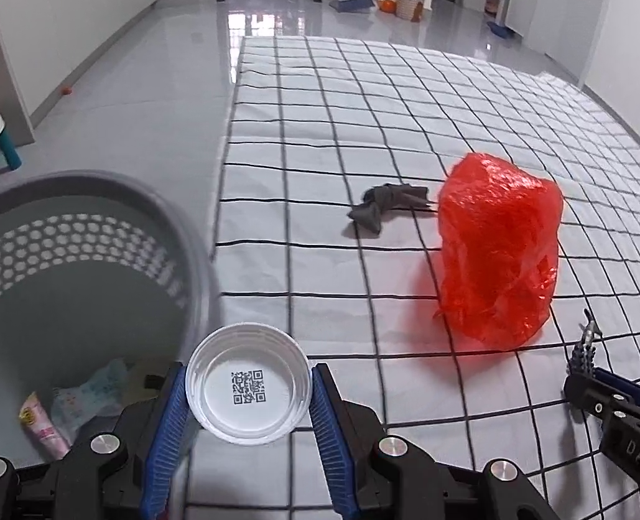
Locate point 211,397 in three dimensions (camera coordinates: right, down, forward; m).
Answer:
(-0.034, 0.045, 0.115)

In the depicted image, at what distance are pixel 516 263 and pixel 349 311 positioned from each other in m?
0.097

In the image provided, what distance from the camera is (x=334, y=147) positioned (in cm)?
32.1

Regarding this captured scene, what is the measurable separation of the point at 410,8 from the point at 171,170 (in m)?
2.373

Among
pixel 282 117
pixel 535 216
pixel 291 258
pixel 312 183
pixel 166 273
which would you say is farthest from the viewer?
pixel 282 117

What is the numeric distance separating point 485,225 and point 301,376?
12.2cm

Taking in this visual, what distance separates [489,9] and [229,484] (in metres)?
5.182

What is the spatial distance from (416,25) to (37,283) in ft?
9.627

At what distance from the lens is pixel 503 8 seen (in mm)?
2821

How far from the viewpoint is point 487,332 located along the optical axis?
0.630ft

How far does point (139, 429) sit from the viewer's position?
0.250 feet

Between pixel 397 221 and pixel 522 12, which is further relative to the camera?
pixel 522 12

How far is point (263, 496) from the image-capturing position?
145 mm

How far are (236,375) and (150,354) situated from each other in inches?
11.99

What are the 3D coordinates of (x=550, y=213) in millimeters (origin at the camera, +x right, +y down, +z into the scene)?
(126, -26, 179)

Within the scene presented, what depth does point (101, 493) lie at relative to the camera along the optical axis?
54 millimetres

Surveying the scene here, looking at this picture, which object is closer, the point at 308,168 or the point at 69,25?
the point at 308,168

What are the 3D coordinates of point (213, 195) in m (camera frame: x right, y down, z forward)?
(-0.074, -0.046, 0.260)

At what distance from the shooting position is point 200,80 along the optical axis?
1391 millimetres

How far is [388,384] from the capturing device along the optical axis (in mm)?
190

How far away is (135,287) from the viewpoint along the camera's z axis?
0.995ft

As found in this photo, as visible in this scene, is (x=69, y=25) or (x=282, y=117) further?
(x=69, y=25)

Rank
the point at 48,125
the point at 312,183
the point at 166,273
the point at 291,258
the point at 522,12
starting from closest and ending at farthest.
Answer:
the point at 291,258 → the point at 166,273 → the point at 312,183 → the point at 48,125 → the point at 522,12
